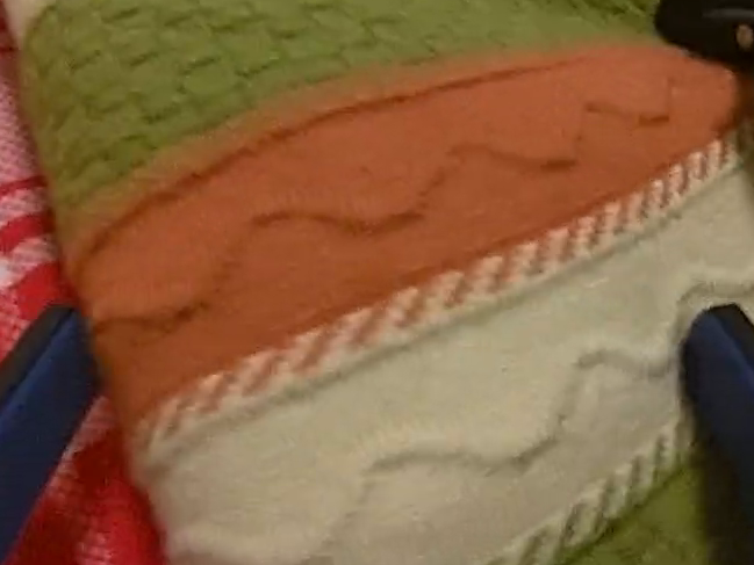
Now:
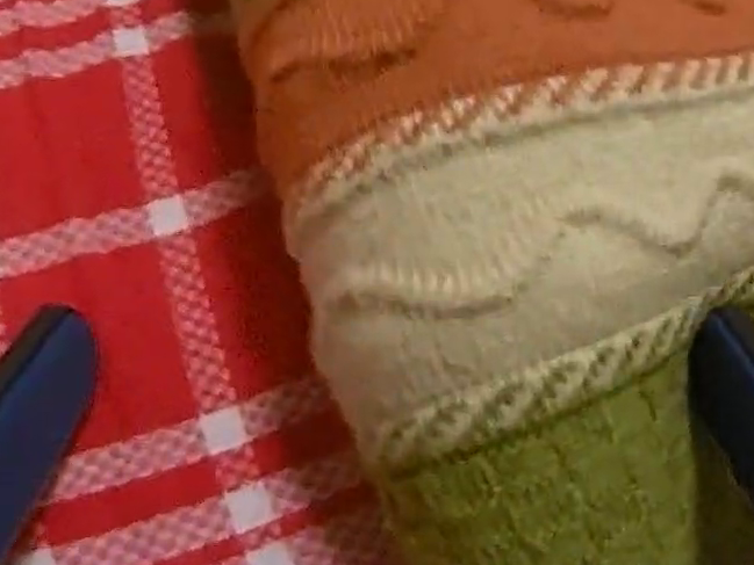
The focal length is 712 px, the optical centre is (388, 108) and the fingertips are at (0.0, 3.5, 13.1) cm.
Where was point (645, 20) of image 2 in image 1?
[468, 210]
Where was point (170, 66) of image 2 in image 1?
[32, 297]
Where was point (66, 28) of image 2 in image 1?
out of view
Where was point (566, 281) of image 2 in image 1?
[386, 531]
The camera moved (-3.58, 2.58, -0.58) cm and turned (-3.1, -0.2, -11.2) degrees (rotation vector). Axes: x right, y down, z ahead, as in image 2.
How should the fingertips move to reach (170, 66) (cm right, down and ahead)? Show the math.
Match in image 1: (32, 297)
Lens distortion: too large to triangulate
Depth by eye ≈ 14.2 cm
Right of the camera ≈ -4.5 cm
Down from the camera ≈ -0.9 cm
From the fingertips = (right, down, depth) − fingertips = (-4.5, -0.9, 14.2) − (0.0, 3.5, 13.1) = (-4.5, -4.4, 1.1) cm
Would closing now pinch that exact spot? no
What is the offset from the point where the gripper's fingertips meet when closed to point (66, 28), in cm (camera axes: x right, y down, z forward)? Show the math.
Match in image 1: out of view, so can't triangulate
Depth by eye ≈ 14.0 cm
Right of the camera ≈ -6.9 cm
Down from the camera ≈ -1.7 cm
From the fingertips = (right, down, depth) − fingertips = (-6.9, -1.7, 14.0) − (0.0, 3.5, 13.1) = (-6.9, -5.2, 0.9) cm
Would closing now pinch that exact spot? no
